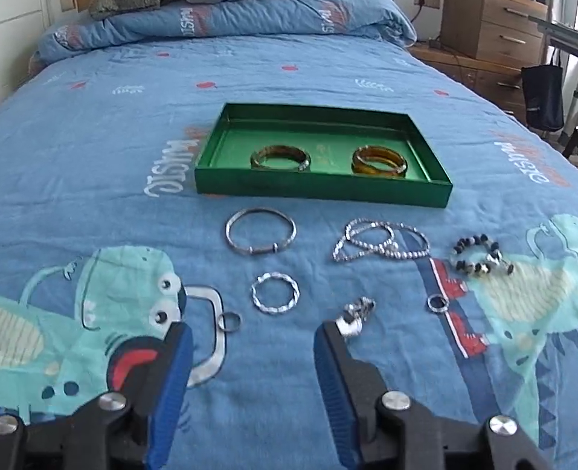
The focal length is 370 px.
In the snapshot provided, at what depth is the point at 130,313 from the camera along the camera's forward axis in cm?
29.5

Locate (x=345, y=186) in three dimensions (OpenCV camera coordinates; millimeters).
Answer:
(63, -54, 412)

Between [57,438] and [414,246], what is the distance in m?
0.358

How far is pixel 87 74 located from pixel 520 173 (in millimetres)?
1112

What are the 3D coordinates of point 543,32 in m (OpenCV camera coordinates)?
(1.258, -0.959, 1.278)

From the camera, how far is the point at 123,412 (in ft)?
0.223

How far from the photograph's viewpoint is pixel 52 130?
58.9 cm

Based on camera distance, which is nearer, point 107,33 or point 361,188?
point 361,188

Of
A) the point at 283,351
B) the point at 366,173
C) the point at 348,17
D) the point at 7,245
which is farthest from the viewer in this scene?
the point at 348,17

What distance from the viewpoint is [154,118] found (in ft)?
1.977

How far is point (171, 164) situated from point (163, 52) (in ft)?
2.694

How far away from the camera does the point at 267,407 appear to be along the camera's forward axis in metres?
0.245

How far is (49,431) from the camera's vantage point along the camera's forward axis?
0.206ft

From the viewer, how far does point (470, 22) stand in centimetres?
155.7

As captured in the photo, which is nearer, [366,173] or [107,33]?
[366,173]

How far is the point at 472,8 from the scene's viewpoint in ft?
4.949

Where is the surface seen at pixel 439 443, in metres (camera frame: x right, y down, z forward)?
(0.032, 0.043, 0.064)

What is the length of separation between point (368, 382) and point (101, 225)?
37.0 cm

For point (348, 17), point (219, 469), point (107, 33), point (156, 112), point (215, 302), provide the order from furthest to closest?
point (348, 17)
point (107, 33)
point (156, 112)
point (215, 302)
point (219, 469)

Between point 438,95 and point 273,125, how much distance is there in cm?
48.4

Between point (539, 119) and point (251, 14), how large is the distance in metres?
1.483

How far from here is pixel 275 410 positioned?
24.3 cm

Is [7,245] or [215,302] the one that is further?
[7,245]
